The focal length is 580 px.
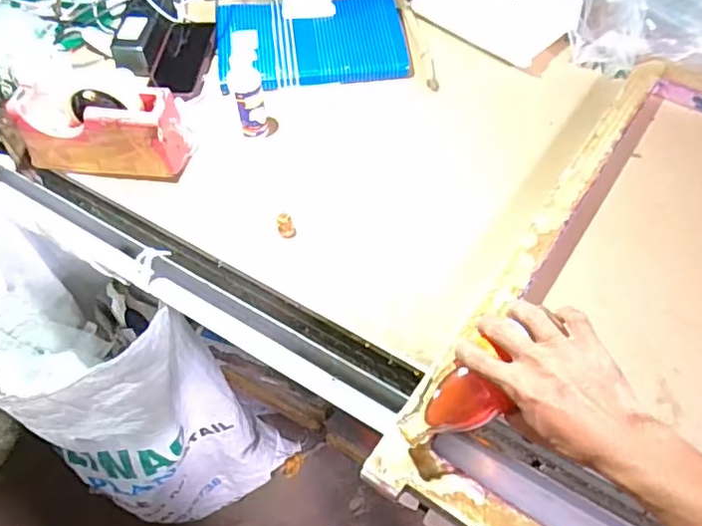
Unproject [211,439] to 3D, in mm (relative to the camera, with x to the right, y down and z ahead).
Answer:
(-266, 337, 1087)

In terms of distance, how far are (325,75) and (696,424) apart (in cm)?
64.7

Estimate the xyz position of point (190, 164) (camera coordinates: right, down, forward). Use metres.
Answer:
(-0.221, -0.134, 0.796)

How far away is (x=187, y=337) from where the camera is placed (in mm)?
875

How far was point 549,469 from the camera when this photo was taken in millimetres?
579

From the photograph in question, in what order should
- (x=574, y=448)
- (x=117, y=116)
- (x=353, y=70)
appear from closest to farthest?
(x=574, y=448) < (x=117, y=116) < (x=353, y=70)

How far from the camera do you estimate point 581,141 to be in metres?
0.77

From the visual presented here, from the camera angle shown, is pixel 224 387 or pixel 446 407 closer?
pixel 446 407

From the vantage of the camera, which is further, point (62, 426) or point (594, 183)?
point (62, 426)

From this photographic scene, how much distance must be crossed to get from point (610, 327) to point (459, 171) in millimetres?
304

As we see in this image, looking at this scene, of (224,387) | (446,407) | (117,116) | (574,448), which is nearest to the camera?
(574,448)

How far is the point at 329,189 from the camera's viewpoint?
0.83m

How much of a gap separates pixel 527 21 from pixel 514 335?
0.59m

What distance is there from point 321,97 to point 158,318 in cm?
39.2

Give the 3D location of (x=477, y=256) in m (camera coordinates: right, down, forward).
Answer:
(0.153, -0.008, 0.705)

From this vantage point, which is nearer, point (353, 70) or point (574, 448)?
point (574, 448)

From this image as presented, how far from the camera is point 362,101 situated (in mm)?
857

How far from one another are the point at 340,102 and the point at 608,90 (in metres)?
0.38

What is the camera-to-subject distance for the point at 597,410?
0.43m

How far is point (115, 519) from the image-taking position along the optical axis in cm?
129.4

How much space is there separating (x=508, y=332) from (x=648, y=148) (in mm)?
465

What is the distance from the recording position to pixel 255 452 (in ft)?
3.94

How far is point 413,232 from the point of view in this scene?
2.581ft
